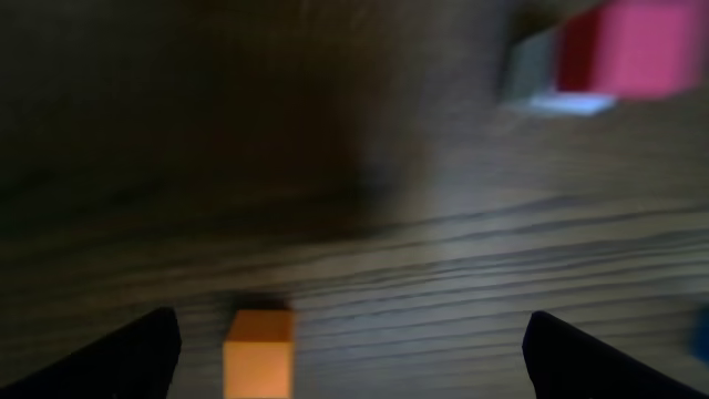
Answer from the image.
Would the pink cube seen at (643, 45) remain out ahead of the end effector after it moves 10 centimeters forward? Answer yes or no. no
Would the orange cube seen at (260, 354) remain out ahead of the end effector after it moves 1 centimeter forward? Answer yes or no. yes
Robot, how far up or down in your own frame do you need to shift to line up with the pink cube seen at (643, 45)? 6.9 centimeters up
Does the pink cube seen at (643, 45) lie on the left-hand or right-hand side of the gripper? right
Say the move that gets the fingers lined up with the orange cube seen at (260, 354). 3.5 centimeters left / 4.0 centimeters down
